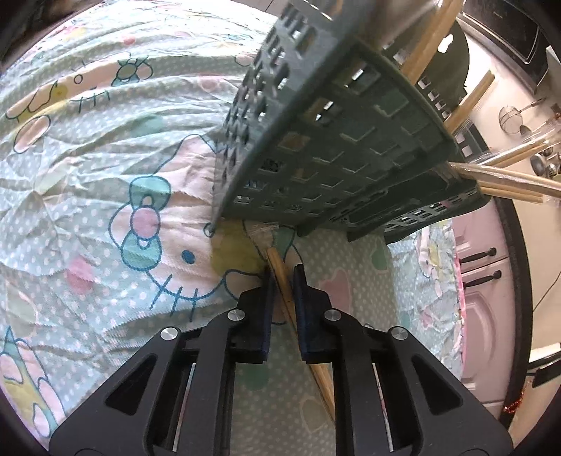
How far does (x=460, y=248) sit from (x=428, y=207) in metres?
0.459

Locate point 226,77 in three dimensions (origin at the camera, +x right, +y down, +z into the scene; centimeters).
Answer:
(-4.6, -12.7, 15.3)

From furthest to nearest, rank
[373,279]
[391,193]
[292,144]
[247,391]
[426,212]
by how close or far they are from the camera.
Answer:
[373,279], [426,212], [391,193], [247,391], [292,144]

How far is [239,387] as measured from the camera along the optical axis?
0.276ft

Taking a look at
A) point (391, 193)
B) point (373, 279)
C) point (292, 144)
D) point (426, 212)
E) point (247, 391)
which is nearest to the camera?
point (292, 144)

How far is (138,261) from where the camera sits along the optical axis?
0.083 meters

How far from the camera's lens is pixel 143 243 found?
8.7cm

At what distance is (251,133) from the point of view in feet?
0.226

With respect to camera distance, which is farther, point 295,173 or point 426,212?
point 426,212

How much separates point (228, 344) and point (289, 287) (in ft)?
0.184

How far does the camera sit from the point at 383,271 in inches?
6.77

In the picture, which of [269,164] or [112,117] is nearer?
[269,164]

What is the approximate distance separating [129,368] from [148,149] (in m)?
0.109

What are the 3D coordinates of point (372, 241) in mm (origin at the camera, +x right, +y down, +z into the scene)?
(81, 15, 177)

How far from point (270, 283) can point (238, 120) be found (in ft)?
0.251

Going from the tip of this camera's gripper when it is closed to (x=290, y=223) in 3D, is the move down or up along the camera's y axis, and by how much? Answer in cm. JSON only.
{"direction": "up", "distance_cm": 3.5}

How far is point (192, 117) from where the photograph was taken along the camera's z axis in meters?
0.125

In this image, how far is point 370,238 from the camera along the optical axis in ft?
0.579

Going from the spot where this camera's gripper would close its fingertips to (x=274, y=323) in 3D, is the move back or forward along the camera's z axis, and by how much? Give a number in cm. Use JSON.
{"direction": "back", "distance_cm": 2.3}

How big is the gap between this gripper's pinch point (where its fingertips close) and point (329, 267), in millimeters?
35

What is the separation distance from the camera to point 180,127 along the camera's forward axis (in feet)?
0.387

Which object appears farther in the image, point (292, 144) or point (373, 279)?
point (373, 279)

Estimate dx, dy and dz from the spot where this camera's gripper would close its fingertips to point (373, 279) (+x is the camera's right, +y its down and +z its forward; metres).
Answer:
(0.076, 0.010, 0.030)

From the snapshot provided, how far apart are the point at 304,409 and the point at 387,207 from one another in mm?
134

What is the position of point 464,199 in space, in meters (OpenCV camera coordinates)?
(0.132, -0.017, 0.112)

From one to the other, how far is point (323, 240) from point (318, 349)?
0.293ft

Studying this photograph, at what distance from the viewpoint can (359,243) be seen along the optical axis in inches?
6.57
